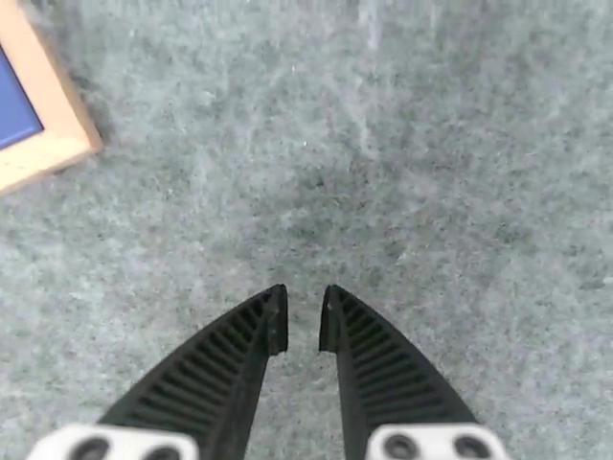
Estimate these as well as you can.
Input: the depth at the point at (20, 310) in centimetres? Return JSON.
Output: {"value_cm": 13.8}
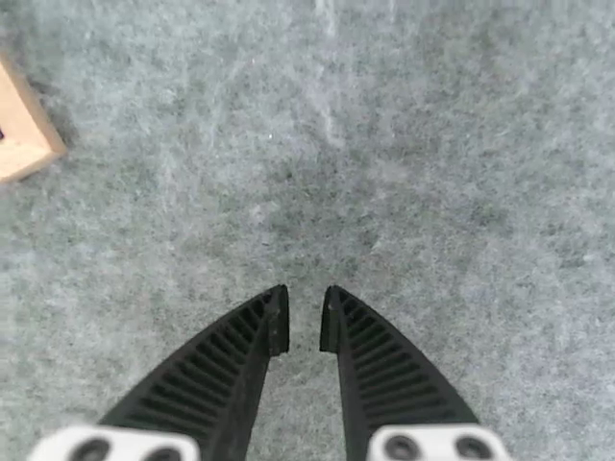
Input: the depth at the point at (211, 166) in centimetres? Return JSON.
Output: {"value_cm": 13.5}
